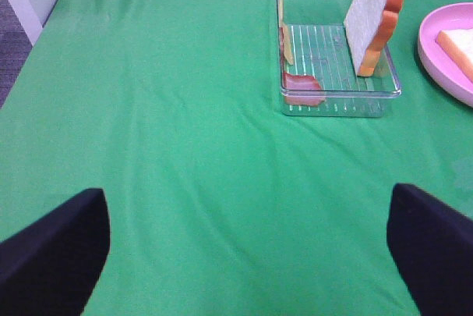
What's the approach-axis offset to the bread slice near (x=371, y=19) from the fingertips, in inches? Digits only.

14.5

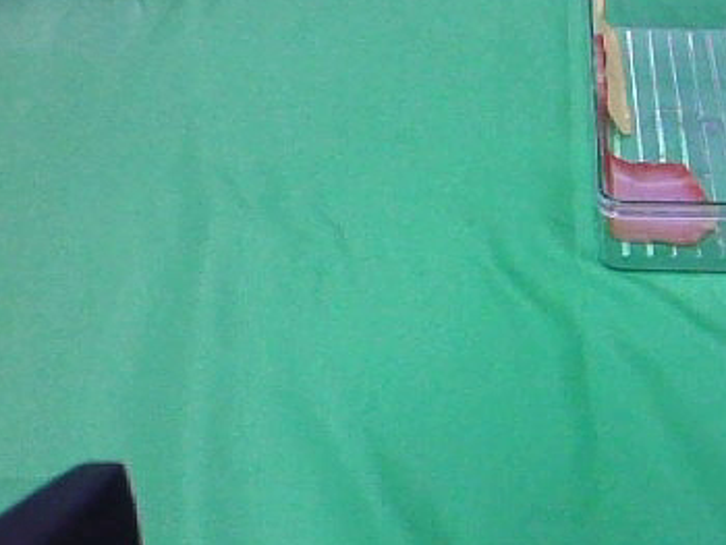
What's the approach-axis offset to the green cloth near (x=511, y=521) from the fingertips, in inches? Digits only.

8.7

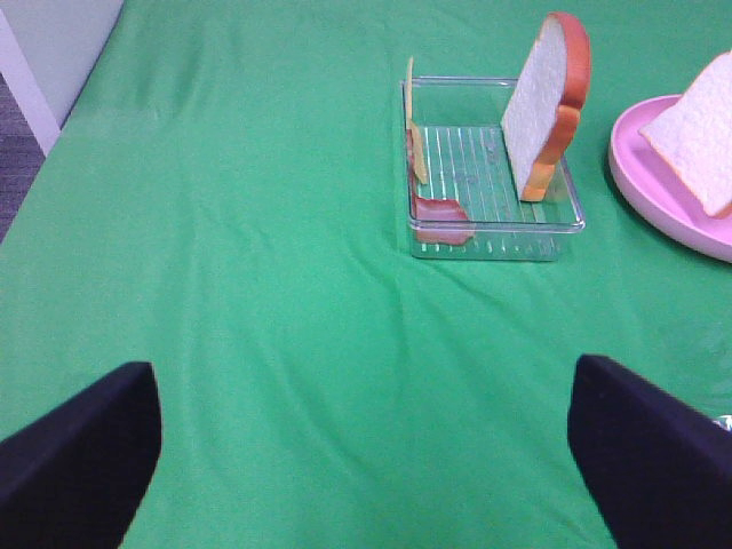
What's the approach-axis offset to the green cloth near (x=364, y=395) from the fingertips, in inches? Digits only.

8.8

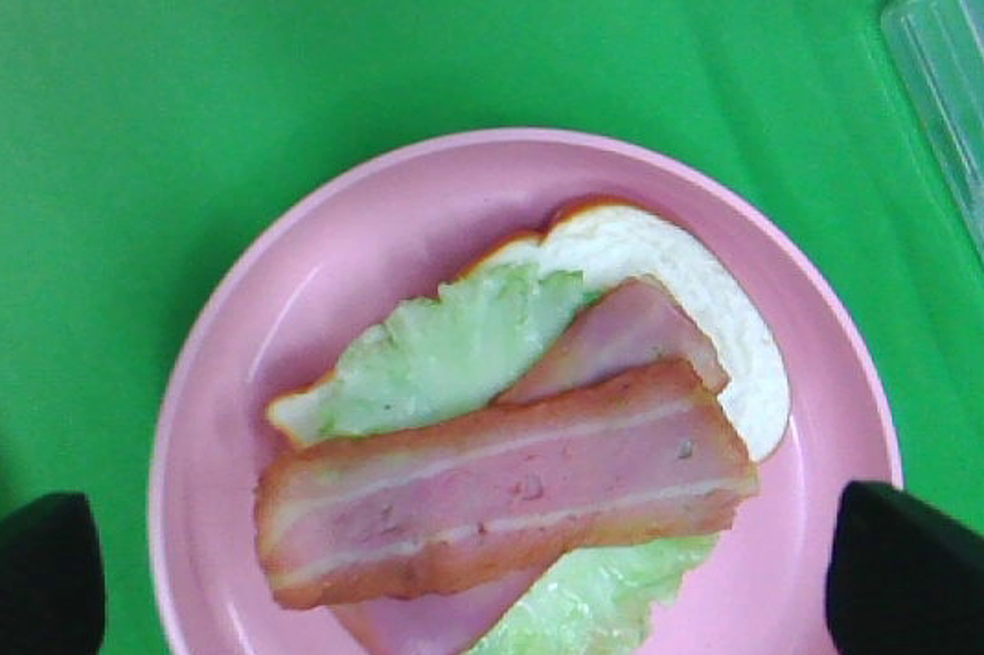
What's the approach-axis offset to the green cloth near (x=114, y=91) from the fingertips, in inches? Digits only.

7.0

